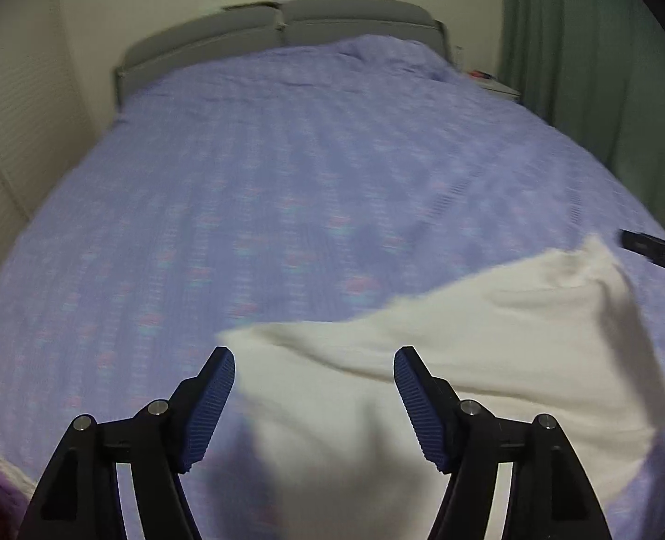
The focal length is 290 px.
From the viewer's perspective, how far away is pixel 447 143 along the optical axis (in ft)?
1.325

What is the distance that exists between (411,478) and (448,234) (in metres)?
0.215

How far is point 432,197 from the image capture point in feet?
0.995

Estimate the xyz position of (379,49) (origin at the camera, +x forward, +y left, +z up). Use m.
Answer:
(0.850, -0.193, 0.849)

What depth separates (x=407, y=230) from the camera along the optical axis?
0.880 ft

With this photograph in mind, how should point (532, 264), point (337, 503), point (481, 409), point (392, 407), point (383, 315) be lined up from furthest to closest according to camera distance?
1. point (532, 264)
2. point (383, 315)
3. point (392, 407)
4. point (337, 503)
5. point (481, 409)

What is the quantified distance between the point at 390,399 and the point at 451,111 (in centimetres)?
61.1

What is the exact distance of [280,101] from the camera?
61.3 cm

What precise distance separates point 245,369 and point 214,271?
10.6 cm

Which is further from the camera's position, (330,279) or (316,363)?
(330,279)

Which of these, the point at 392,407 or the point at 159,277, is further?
the point at 159,277

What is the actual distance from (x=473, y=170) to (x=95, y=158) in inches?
36.49

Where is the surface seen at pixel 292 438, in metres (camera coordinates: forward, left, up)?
(0.154, 0.024, -0.104)

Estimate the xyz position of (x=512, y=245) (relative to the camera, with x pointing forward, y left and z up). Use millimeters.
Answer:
(254, -187, 27)

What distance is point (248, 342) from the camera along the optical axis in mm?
201

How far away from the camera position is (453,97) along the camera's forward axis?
2.036 feet

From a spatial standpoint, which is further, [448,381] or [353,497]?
[448,381]

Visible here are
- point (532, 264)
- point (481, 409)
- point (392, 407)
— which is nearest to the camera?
point (481, 409)

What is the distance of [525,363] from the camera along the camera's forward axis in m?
0.176

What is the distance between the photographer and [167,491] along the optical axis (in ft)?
0.130

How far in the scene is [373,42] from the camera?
2.800ft

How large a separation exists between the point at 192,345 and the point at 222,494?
0.382ft

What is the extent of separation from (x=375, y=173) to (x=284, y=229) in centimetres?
14.2
